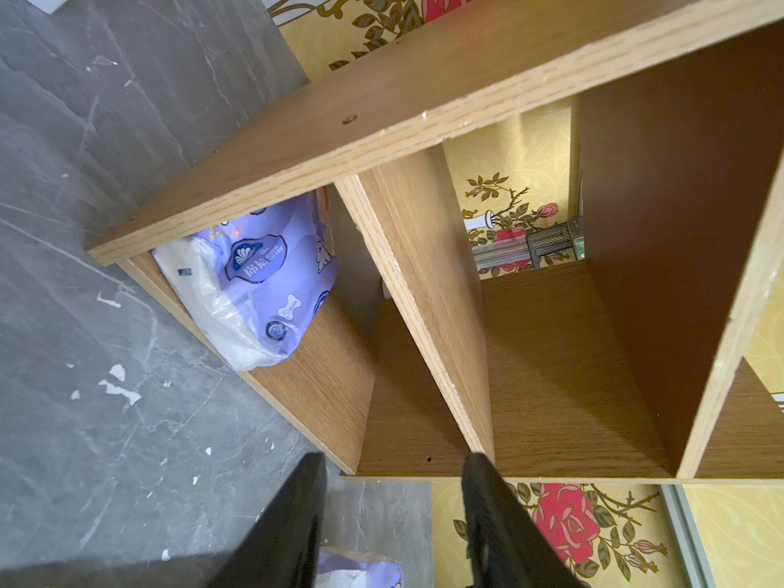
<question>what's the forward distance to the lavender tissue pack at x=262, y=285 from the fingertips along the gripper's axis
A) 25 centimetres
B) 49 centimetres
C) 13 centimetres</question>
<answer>C</answer>
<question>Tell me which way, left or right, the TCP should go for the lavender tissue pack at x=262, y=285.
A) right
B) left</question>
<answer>B</answer>
